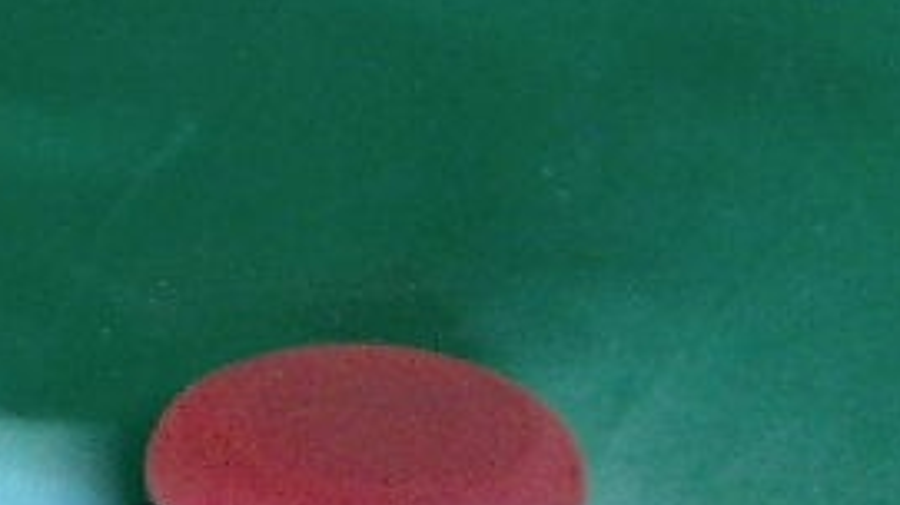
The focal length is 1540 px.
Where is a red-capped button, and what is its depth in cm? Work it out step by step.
Location: (357, 473)
Edges: (147, 478), (582, 478)
Size in pixels = 582 - 147 = 435 px
Real size ≈ 3.9 cm
Distance from the camera = focal length × real size / size in pixels = 1540 × 3.9 / 435 = 13.8 cm
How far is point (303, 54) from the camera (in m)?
0.16
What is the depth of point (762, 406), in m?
0.16
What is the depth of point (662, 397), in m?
0.16
